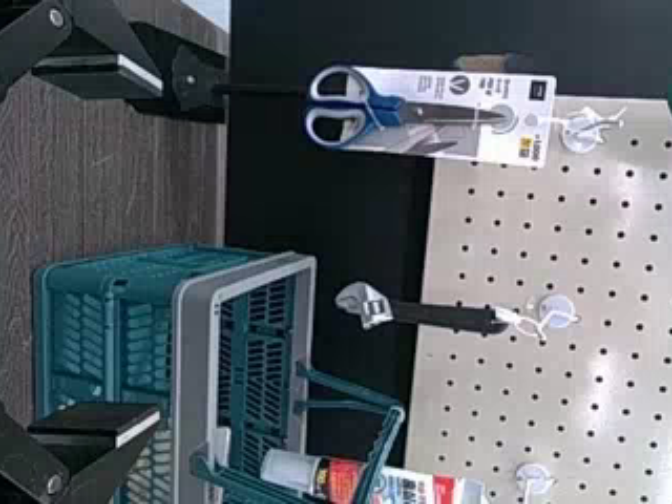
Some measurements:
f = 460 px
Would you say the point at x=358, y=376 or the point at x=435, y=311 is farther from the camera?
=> The point at x=358, y=376, it's more distant.
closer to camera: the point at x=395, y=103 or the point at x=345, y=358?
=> Going with the point at x=395, y=103.
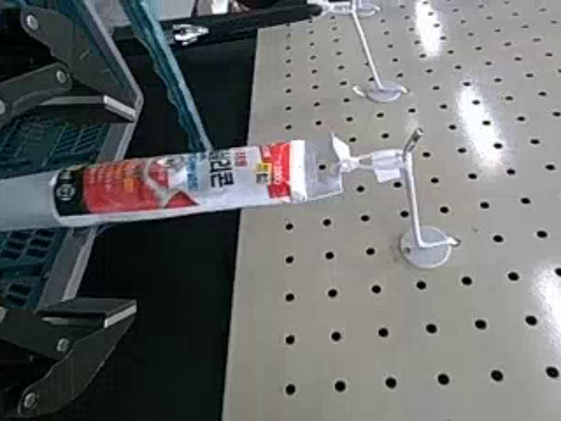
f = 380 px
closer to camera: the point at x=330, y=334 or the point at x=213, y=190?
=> Going with the point at x=213, y=190.
